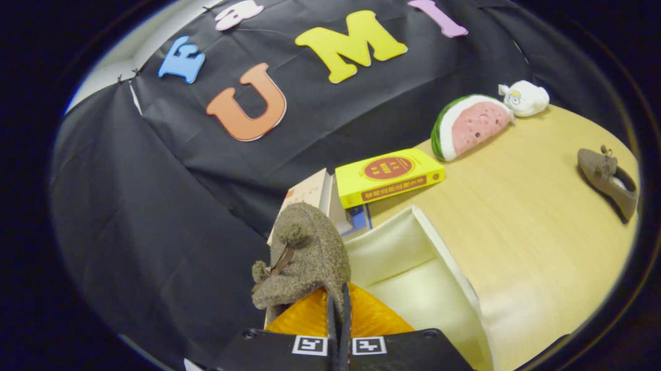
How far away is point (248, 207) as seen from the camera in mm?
934

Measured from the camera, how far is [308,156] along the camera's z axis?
80.3cm

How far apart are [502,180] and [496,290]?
0.286 m

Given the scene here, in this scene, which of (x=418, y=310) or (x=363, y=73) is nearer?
(x=418, y=310)

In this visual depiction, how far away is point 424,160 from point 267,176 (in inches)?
25.14

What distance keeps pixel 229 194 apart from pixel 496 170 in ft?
3.484

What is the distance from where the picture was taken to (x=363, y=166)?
550 millimetres

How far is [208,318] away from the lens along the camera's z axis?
0.515m

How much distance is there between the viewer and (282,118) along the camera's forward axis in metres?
0.730

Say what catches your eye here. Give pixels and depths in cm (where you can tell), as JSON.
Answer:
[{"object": "watermelon-slice plush", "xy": [470, 125], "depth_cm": 40.8}, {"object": "wooden table", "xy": [533, 229]}, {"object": "brown suede shoe", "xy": [303, 260]}, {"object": "yellow book", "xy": [388, 175], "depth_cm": 47.6}, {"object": "open cream storage box", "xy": [415, 260], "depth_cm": 26.4}, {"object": "small white plush", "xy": [524, 98]}]

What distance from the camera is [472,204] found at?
1.088 feet

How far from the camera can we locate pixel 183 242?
2.087 ft

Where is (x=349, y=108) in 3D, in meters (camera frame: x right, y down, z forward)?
(0.067, -0.334, 0.702)

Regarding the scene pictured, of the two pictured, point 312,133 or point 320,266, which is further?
point 312,133

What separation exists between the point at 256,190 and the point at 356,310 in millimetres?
876

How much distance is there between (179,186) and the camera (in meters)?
0.731

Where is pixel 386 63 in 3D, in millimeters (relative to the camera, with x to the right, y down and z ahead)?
(197, -539, 599)

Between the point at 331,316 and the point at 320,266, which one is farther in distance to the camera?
the point at 320,266
